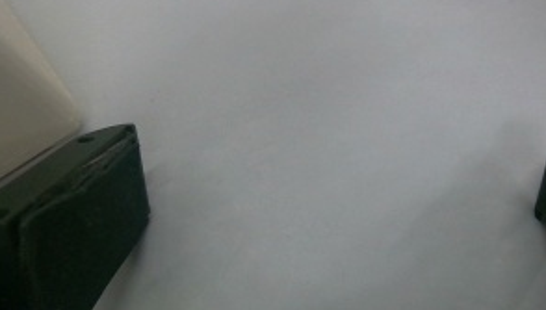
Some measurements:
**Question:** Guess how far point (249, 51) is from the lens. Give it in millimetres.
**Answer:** 115 mm

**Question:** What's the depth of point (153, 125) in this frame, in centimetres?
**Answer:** 10.8 cm

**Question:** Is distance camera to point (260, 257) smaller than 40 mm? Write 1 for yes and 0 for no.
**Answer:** 0

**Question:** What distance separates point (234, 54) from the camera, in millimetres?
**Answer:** 115 mm

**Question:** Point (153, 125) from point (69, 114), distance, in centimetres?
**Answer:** 1.9 cm

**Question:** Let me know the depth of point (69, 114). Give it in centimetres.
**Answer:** 9.5 cm

